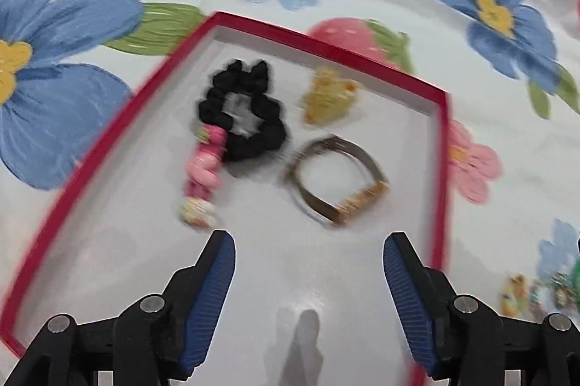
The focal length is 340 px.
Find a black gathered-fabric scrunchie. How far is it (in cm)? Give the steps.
Pixel: (235, 81)
Edge pixels: (203, 123), (273, 99)
Apparent size = √((273 - 203)² + (123 - 99)²) = 74 px
Actual size ≈ 5.1 cm
Distance from the camera = focal length × actual size / apparent size = 340 × 5.1 / 74 = 23.4 cm
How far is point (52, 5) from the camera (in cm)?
22.4
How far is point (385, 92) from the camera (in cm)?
28.1
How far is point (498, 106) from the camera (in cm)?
31.2
